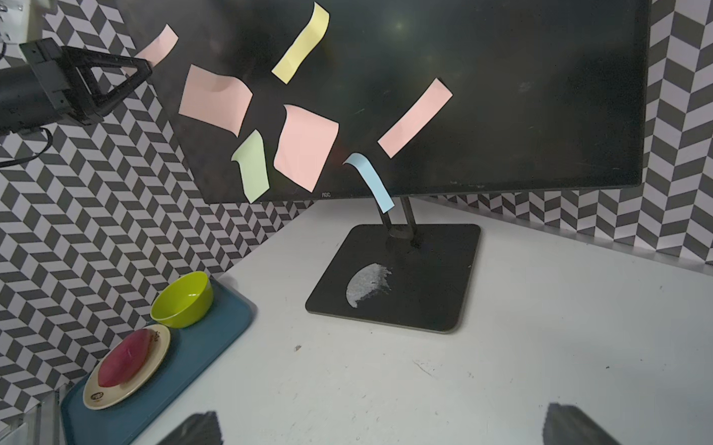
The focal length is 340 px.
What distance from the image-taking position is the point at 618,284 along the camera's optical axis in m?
0.422

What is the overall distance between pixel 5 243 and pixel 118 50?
0.336 meters

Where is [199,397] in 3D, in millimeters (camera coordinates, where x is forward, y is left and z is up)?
(484, 227, -238)

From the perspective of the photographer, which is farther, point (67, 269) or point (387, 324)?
point (67, 269)

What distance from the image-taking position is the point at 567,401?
0.341 meters

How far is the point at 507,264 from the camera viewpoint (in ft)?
1.635

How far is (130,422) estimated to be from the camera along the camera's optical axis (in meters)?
0.485

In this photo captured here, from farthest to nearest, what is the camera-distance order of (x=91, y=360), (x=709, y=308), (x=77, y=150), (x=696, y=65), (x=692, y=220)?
(x=91, y=360), (x=77, y=150), (x=692, y=220), (x=709, y=308), (x=696, y=65)

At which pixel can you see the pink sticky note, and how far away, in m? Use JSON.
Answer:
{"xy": [159, 44], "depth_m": 0.426}

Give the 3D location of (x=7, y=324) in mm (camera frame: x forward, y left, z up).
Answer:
(542, 565, -155)

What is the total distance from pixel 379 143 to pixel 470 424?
0.285 meters

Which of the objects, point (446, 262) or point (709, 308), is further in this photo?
point (446, 262)

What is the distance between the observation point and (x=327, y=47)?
0.320 meters

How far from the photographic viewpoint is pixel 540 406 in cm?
34.4

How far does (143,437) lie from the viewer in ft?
1.533

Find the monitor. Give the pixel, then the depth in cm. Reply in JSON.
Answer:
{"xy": [476, 44], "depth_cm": 25.2}

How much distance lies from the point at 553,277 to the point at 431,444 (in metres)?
0.264

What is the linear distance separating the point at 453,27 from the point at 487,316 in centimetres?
32.8

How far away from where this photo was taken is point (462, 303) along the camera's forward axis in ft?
1.507
